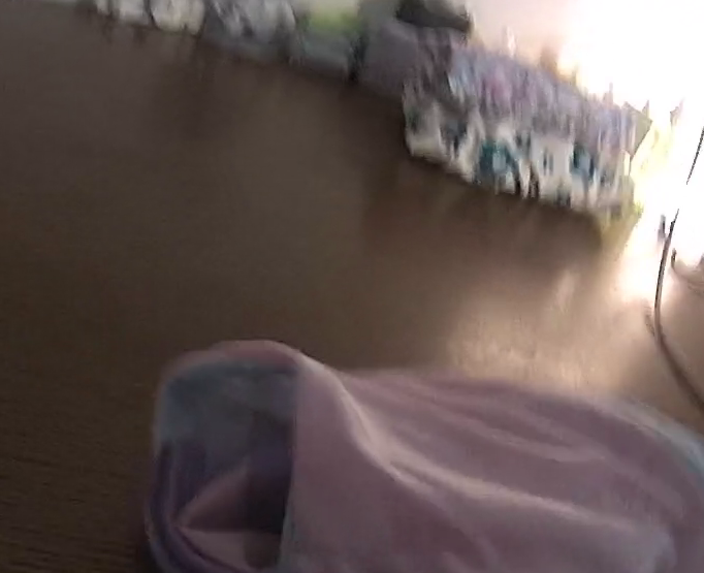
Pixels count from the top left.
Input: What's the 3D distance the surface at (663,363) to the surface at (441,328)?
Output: 152 mm
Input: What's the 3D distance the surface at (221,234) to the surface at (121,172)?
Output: 73 mm
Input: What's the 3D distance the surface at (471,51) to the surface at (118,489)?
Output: 412 mm
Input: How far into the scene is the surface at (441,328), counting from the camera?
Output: 361 mm
